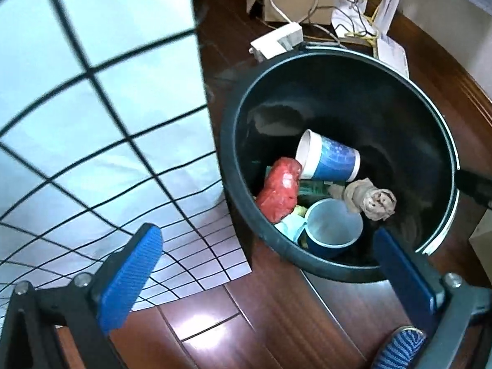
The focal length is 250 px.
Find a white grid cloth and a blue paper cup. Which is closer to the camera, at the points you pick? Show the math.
White grid cloth: pixel (76, 123), depth ~ 7.4 cm
Blue paper cup: pixel (326, 160), depth ~ 34.3 cm
Depths: 7.4 < 34.3
Closer: white grid cloth
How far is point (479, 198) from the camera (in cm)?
11.1
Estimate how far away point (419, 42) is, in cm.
62.8
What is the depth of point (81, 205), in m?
0.110
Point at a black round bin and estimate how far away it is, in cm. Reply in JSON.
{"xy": [342, 94], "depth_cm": 31.3}
